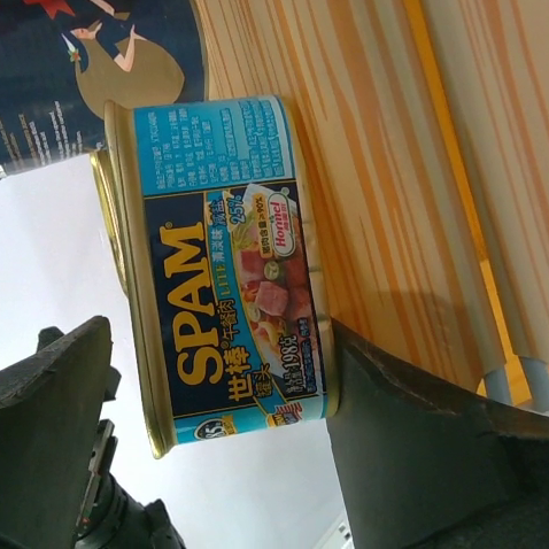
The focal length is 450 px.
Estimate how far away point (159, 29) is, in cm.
19.9
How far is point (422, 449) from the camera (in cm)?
7.4
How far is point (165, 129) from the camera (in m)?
0.115
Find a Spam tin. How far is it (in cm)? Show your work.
Location: (206, 198)
Opposite edges: (186, 105), (253, 430)
Size in the image = √((253 − 186)² + (430 − 105)²) = 332 px
Physical size ≈ 8.6 cm
Distance = focal length × physical size ÷ size in the image = 450 × 8.6 ÷ 332 = 11.7 cm
